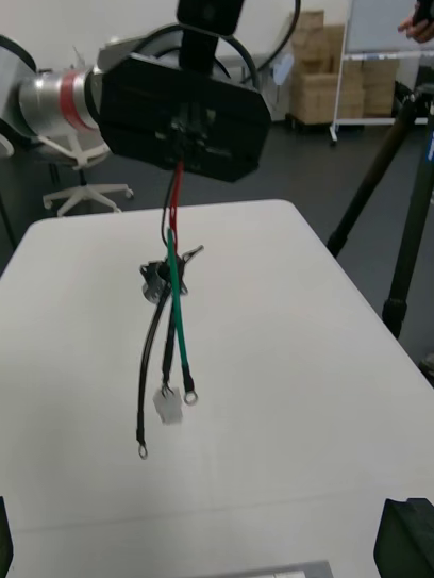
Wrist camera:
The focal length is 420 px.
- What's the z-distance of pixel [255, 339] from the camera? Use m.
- Roughly 0.689 m
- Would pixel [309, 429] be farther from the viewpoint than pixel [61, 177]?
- No
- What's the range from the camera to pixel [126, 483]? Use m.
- Roughly 0.466 m
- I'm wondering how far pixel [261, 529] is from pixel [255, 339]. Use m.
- Roughly 0.316 m
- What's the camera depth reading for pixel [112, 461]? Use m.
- Roughly 0.493 m
